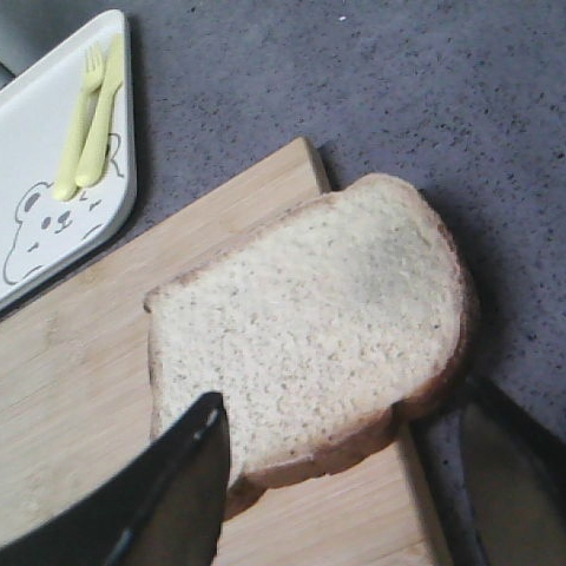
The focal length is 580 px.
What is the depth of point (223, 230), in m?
0.294
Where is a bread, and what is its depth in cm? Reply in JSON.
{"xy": [330, 327], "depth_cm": 21.3}
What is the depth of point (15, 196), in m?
0.456
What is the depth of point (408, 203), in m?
0.223
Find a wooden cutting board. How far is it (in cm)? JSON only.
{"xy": [57, 394], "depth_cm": 29.9}
